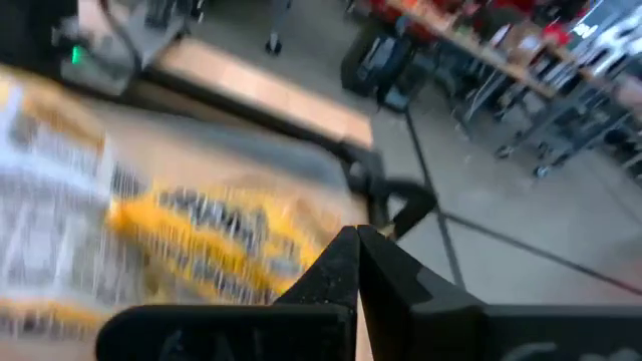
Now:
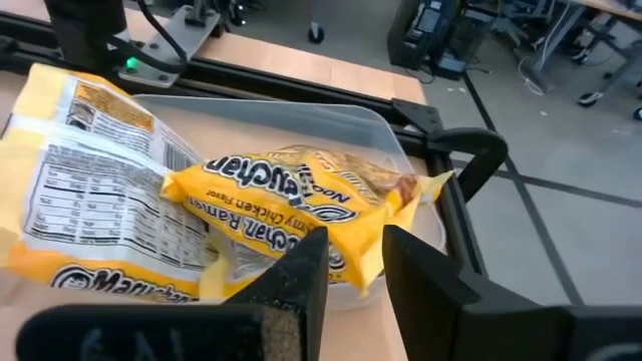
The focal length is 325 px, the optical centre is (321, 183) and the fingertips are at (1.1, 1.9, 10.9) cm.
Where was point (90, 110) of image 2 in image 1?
[34, 125]
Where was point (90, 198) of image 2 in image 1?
[25, 226]
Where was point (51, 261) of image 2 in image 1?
out of view
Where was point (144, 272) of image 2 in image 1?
[78, 310]
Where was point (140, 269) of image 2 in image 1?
[74, 306]
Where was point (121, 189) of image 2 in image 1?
[62, 216]
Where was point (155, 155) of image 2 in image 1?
[102, 180]
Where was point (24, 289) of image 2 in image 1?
out of view
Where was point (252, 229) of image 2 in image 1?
[200, 269]
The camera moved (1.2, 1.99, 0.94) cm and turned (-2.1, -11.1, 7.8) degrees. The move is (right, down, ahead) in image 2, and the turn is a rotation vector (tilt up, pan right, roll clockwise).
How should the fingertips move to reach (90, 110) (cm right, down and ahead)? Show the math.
Same point in image 1: (34, 125)
Lens distortion: small
Corrected for the turn = (34, 125) rotated by (2.1, 11.1, -7.8) degrees = (125, 152)
Disparity in y = 152 - 110 = 42 px
Pixels from centre = 152 - 183 = -31 px
Depth = (focal length * move down - pixels from centre * move ahead) / disparity = (325 * 1.99 - (-31) * 0.94) / 42 = (646.75 - (-29.14)) / 42 = 675.89 / 42 = 16.1 cm
Right of the camera ≈ -11.6 cm
Down from the camera ≈ -3.6 cm
From the fingertips = (right, down, depth) - fingertips = (-11.6, -3.6, 16.1) - (1.1, 1.9, 10.9) = (-12.7, -5.5, 5.2) cm
Between the fingers? no
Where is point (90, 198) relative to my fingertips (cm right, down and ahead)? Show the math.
Same point in image 1: (25, 226)
Lens distortion: small
Corrected for the turn = (25, 226) rotated by (2.1, 11.1, -7.8) degrees = (131, 239)
Disparity in x = 131 - 90 = 41 px
Pixels from centre = 131 - 321 = -190 px
Depth = (focal length * move right - pixels from centre * move ahead) / disparity = (325 * 1.2 - (-190) * 0.94) / 41 = (390 - (-178.6)) / 41 = 568.6 / 41 = 13.9 cm
Right of the camera = (x - centre x) * depth / focal length = (90 - 321) * 13.9 / 325 = -9.9 cm
Down from the camera = (y - centre y) * depth / focal length = (198 - 183) * 13.9 / 325 = 0.6 cm
From the fingertips = (right, down, depth) - fingertips = (-9.9, 0.6, 13.9) - (1.1, 1.9, 10.9) = (-11.0, -1.3, 3.0) cm
Between the fingers? no
